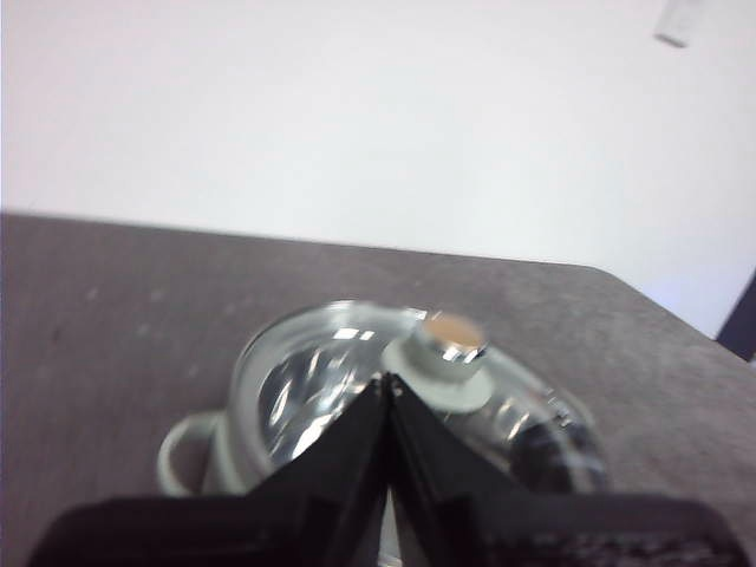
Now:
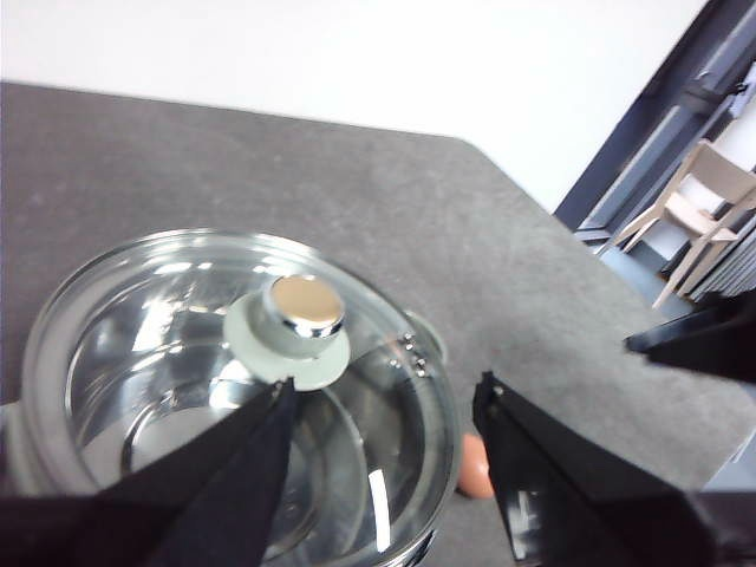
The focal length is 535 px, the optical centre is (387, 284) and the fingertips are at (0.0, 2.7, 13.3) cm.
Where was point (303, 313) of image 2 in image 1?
[450, 339]
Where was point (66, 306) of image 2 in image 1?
[257, 353]
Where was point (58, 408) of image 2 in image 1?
[254, 419]
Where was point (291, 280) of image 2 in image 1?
[438, 321]
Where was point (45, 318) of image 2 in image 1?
[242, 361]
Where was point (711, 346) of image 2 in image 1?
out of view
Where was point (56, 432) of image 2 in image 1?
[253, 434]
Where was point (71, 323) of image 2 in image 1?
[261, 364]
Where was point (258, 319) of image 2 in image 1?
[411, 352]
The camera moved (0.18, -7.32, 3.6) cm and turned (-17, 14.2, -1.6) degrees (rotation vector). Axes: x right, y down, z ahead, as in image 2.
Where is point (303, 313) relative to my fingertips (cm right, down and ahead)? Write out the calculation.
Same point in image 1: (450, 339)
Lens distortion: small
With the camera's turn undone = (450, 339) rotated by (17, -14.2, 1.6) degrees = (316, 178)
Parallax in y = 178 - 313 = -135 px
Pixels from centre = 178 - 284 = -106 px
Depth = (focal length * move down - pixels from centre * move ahead) / parallax = (535 * (-7.32) - (-106) * 3.6) / (-135) = (-3916.2 - (-381.6)) / (-135) = -3534.6 / (-135) = 26.2 cm
Right of the camera = (x - centre x) * depth / focal length = (303 - 387) * 26.2 / 535 = -4.1 cm
Down from the camera = (y - centre y) * depth / focal length = (313 - 284) * 26.2 / 535 = 1.4 cm
From the fingertips = (right, down, depth) - fingertips = (-4.1, 1.4, 26.2) - (0.0, 2.7, 13.3) = (-4.1, -1.3, 12.9) cm
Between the fingers? no
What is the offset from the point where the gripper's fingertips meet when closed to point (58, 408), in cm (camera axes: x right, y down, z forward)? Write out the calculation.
Same point in image 1: (254, 419)
Lens distortion: small
With the camera's turn undone = (254, 419) rotated by (17, -14.2, 1.6) degrees = (105, 256)
Parallax in y = 256 - 408 = -152 px
Pixels from centre = 256 - 284 = -28 px
Depth = (focal length * move down - pixels from centre * move ahead) / parallax = (535 * (-7.32) - (-28) * 3.6) / (-152) = (-3916.2 - (-100.8)) / (-152) = -3815.4 / (-152) = 25.1 cm
Right of the camera = (x - centre x) * depth / focal length = (58 - 387) * 25.1 / 535 = -15.4 cm
Down from the camera = (y - centre y) * depth / focal length = (408 - 284) * 25.1 / 535 = 5.8 cm
From the fingertips = (right, down, depth) - fingertips = (-15.4, 5.8, 25.1) - (0.0, 2.7, 13.3) = (-15.4, 3.1, 11.8) cm
Between the fingers? no
